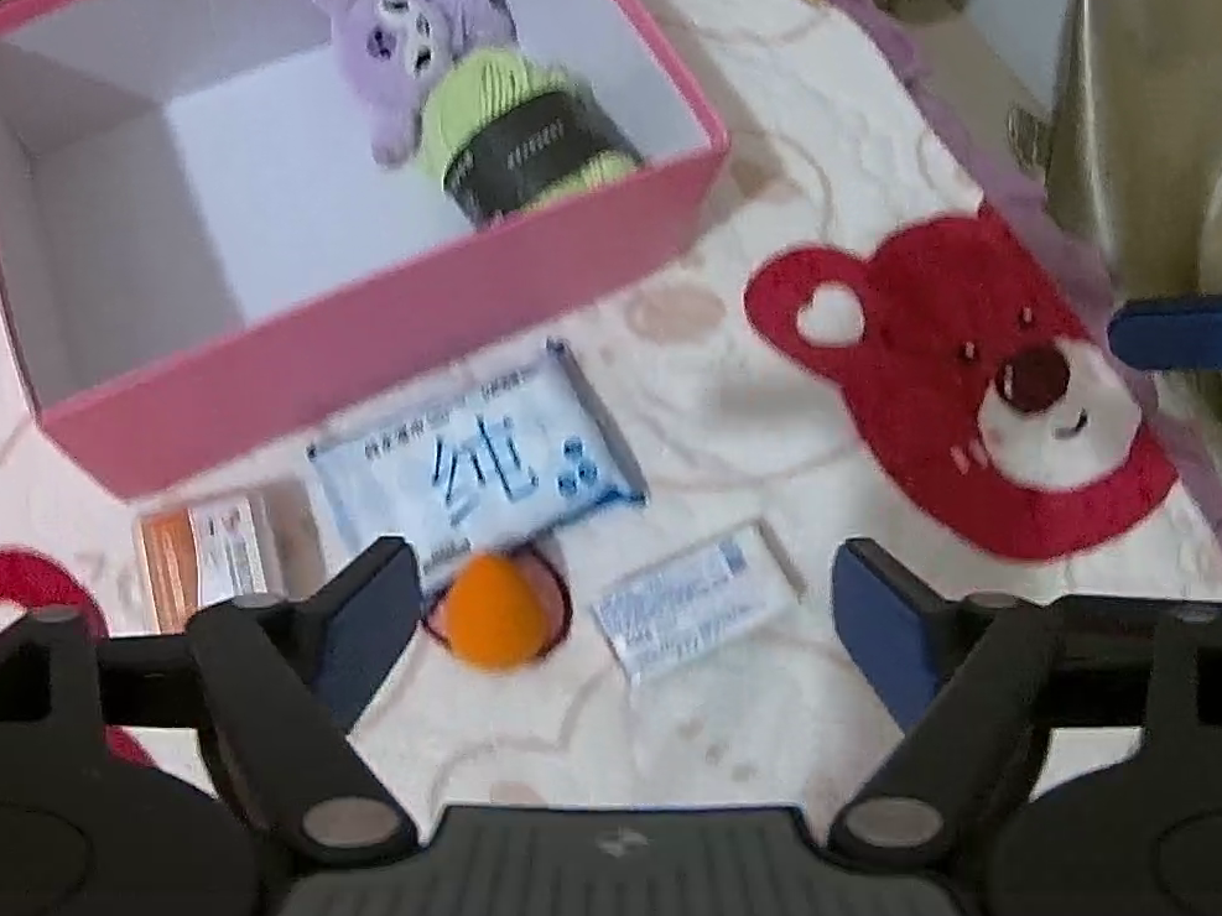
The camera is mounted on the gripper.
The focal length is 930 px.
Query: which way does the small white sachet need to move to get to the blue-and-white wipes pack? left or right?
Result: left
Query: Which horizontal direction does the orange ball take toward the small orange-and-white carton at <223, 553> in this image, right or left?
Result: left
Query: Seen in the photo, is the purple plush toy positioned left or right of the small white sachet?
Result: left
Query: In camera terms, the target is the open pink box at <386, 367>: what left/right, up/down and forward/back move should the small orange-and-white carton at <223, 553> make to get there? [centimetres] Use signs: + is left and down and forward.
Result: -6.1, -7.6, 4.2
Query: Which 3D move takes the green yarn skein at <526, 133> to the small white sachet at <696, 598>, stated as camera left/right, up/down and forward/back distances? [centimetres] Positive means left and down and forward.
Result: -7.3, 19.9, -1.8
